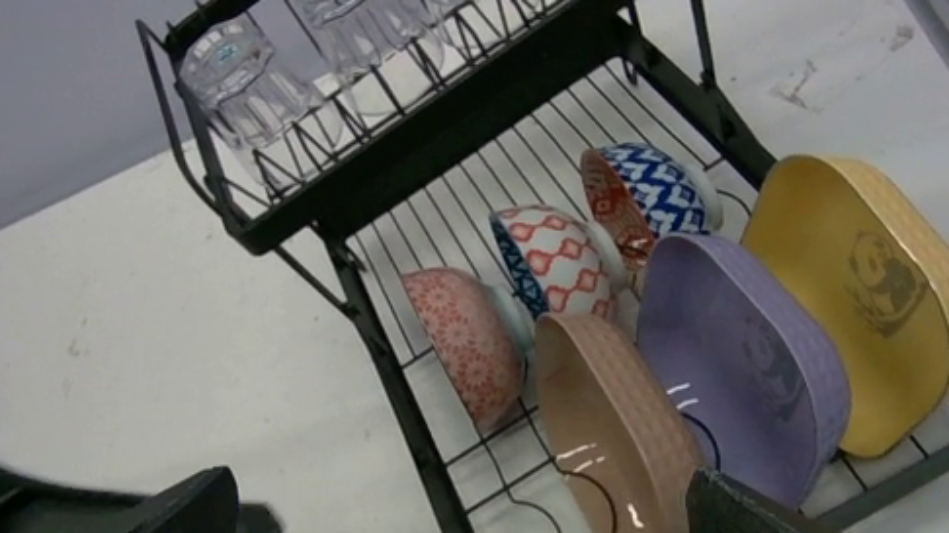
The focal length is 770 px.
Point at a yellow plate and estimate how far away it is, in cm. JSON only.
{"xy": [834, 229], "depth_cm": 40.3}
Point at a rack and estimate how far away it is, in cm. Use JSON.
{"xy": [397, 200], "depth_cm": 62.4}
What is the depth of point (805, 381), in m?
0.315
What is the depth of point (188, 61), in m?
0.392
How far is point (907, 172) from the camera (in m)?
0.493
